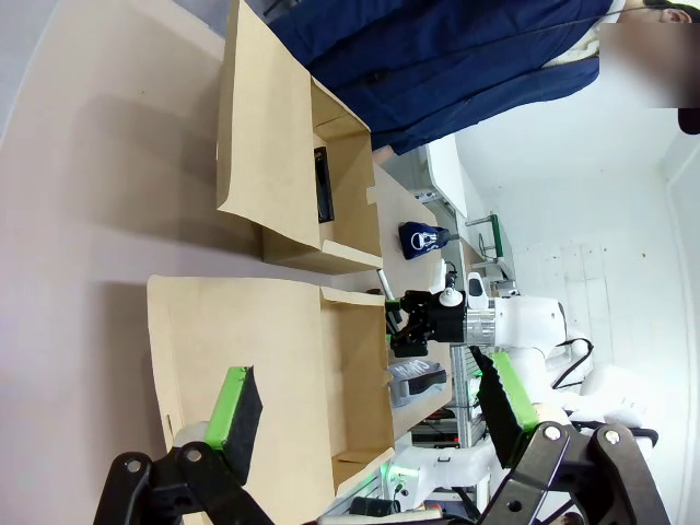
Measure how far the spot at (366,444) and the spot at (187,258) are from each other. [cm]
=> 39.2 cm
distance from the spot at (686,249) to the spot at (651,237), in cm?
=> 36.9 cm
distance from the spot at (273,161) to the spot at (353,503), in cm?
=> 81.1 cm
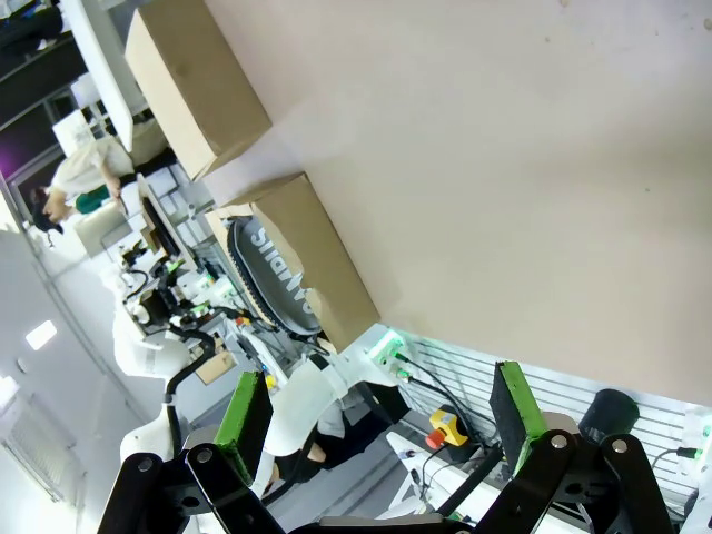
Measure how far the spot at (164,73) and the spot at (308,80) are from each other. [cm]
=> 20.8 cm
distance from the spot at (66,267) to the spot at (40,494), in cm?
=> 400.7 cm
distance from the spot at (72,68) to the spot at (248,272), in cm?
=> 656.7 cm
